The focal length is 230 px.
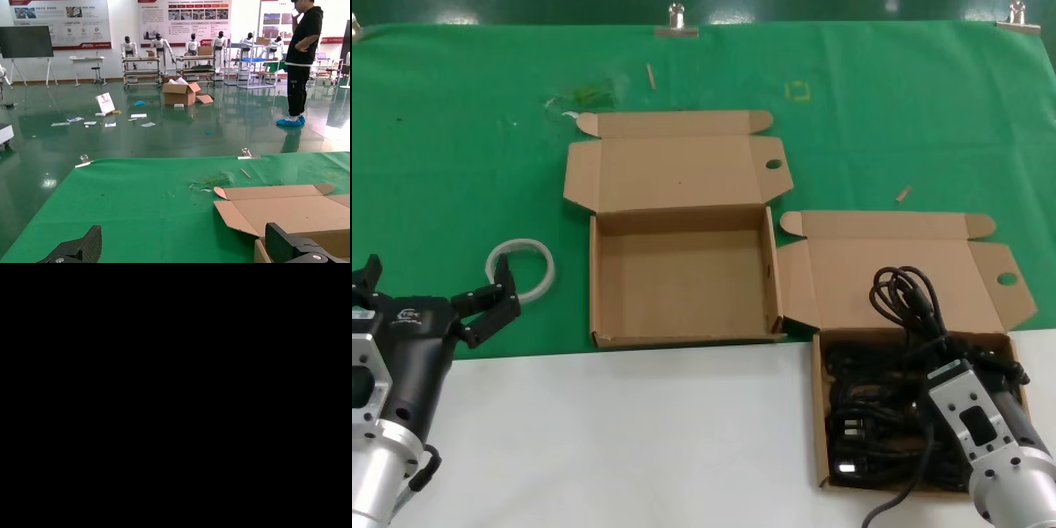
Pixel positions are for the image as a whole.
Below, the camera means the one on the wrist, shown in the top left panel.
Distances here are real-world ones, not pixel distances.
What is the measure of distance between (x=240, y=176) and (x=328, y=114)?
12.110ft

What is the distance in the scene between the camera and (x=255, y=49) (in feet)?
16.59

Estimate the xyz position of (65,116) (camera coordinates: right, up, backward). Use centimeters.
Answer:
(-173.9, 24.2, -372.0)

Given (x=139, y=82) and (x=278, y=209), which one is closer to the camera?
(x=278, y=209)

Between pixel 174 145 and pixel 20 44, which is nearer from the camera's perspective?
pixel 174 145

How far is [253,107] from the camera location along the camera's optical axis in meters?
4.10

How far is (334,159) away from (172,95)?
3575 mm

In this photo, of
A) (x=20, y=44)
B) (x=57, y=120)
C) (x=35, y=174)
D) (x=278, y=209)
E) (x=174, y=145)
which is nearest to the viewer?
(x=278, y=209)

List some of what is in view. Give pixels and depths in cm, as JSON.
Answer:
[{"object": "glossy floor", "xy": [165, 134], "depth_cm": 304.5}]

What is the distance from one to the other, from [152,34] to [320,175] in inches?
215.05

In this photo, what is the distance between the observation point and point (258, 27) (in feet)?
18.49

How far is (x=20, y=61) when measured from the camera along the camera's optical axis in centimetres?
555.6

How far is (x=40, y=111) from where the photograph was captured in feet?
13.18

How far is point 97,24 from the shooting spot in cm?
531.6

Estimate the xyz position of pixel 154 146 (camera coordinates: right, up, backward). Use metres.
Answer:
(-0.241, -0.170, -2.719)

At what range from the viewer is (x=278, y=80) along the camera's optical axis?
565.7 centimetres

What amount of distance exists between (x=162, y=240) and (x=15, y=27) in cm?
629.4

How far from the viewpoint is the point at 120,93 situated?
5147 mm
